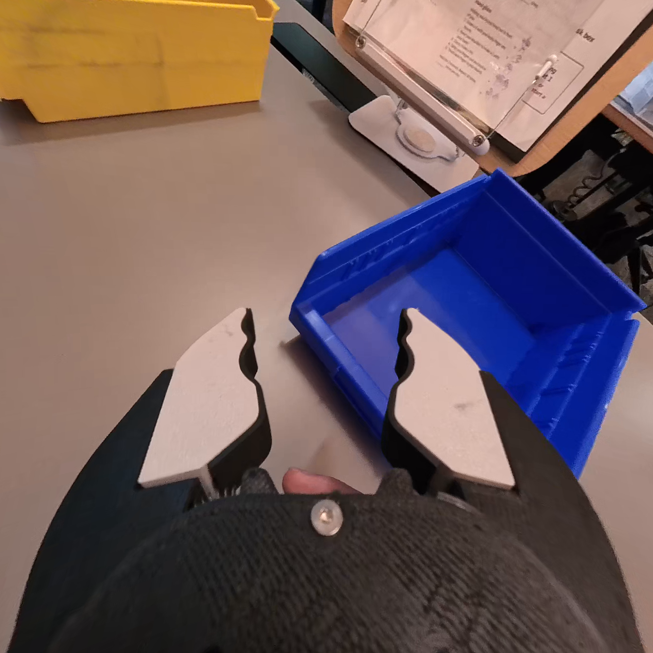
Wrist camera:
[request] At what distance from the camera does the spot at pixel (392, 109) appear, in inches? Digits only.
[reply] 19.9
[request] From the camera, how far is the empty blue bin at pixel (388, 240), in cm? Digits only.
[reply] 24.3
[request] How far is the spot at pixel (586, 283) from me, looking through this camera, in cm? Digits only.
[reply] 30.6
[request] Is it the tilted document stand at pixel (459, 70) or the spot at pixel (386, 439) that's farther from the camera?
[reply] tilted document stand at pixel (459, 70)
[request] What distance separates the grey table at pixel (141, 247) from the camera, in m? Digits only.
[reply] 0.260
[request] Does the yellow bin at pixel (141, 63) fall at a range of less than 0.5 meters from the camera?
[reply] yes
